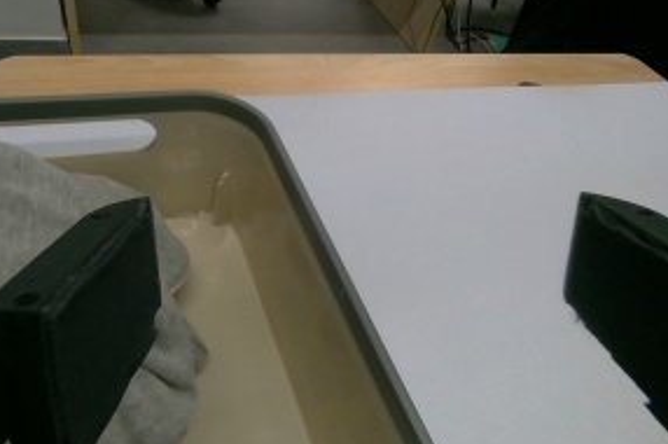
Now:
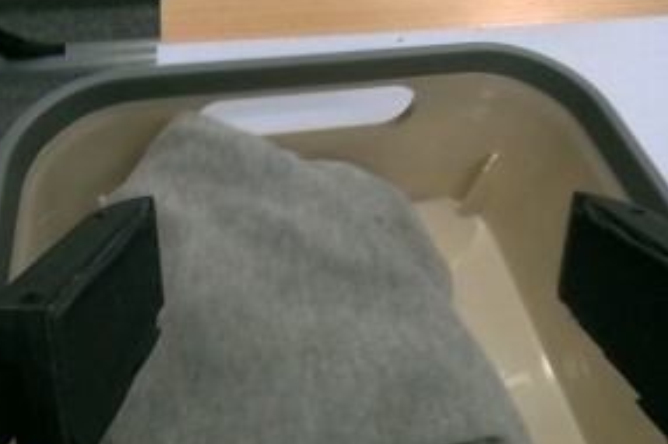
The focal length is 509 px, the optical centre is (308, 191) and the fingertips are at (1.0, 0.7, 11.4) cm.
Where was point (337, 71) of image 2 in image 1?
[84, 106]
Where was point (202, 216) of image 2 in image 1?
out of view
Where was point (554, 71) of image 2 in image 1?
[246, 109]
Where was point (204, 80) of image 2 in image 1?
out of view
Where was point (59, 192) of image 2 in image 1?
out of view
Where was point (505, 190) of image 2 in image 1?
[238, 202]
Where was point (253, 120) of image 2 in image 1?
[31, 145]
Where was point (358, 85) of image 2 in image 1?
[104, 117]
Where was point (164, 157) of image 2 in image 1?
out of view
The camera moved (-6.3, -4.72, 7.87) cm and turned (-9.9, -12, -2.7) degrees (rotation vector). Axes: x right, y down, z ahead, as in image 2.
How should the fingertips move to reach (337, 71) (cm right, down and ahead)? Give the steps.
Match in image 1: (84, 106)
Lens distortion: small
Without the rotation = (84, 106) rotated by (9.9, 12, 2.7) degrees = (201, 13)
Shift in x = 201 - 337 = -136 px
Pixels from centre = 201 - 308 = -107 px
Depth = (focal length * move right - pixels from centre * move ahead) / shift = (509 * (-6.3) - (-107) * 7.87) / (-136) = (-3206.7 - (-842.09)) / (-136) = -2364.61 / (-136) = 17.4 cm
Right of the camera = (x - centre x) * depth / focal length = (337 - 308) * 17.4 / 509 = 1.0 cm
Down from the camera = (y - centre y) * depth / focal length = (71 - 191) * 17.4 / 509 = -4.1 cm
From the fingertips = (right, down, depth) - fingertips = (1.0, -4.1, 17.4) - (1.0, 0.7, 11.4) = (0.0, -4.8, 6.0) cm
If I closed now, would that point be between the fingertips? no
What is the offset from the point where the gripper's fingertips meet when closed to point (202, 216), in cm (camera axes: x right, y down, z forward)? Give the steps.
Match in image 1: out of view, so can't triangulate
Depth by eye ~ 14.2 cm
Right of the camera = (x - centre x) * depth / focal length = (202 - 308) * 14.2 / 509 = -3.0 cm
Down from the camera = (y - centre y) * depth / focal length = (216 - 191) * 14.2 / 509 = 0.7 cm
From the fingertips = (right, down, depth) - fingertips = (-3.0, 0.7, 14.2) - (1.0, 0.7, 11.4) = (-4.0, 0.0, 2.8) cm
If I closed now, would that point be between the fingertips? no
